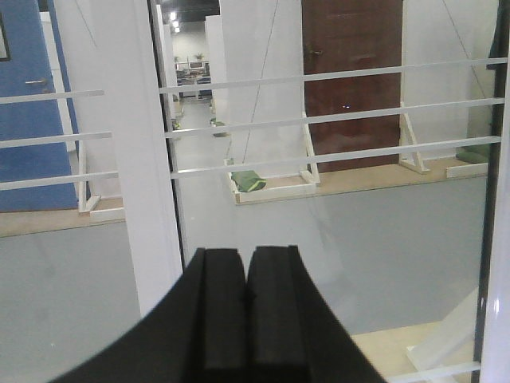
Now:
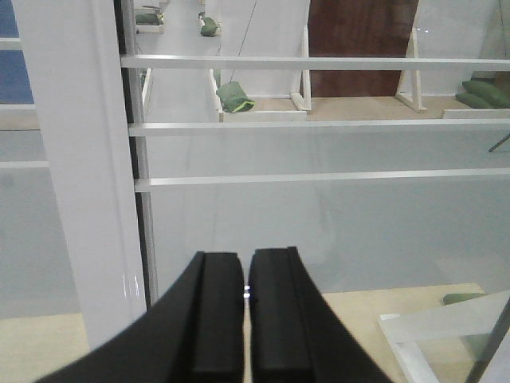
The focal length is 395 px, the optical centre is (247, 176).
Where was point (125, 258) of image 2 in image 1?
[177, 245]
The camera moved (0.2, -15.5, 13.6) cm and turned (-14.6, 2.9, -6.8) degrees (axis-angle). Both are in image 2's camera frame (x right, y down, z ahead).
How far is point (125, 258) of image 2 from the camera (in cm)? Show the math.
Match in image 1: (177, 245)
Lens distortion: small
Corrected for the turn = (177, 245) rotated by (14.6, -2.9, 6.8) degrees = (155, 134)
Disparity in y = 134 - 258 = -124 px
Pixels from centre = 134 - 176 = -42 px
Depth = (focal length * move down - pixels from centre * move ahead) / disparity = (395 * (-15.5) - (-42) * 13.6) / (-124) = (-6122.5 - (-571.2)) / (-124) = -5551.3 / (-124) = 44.8 cm
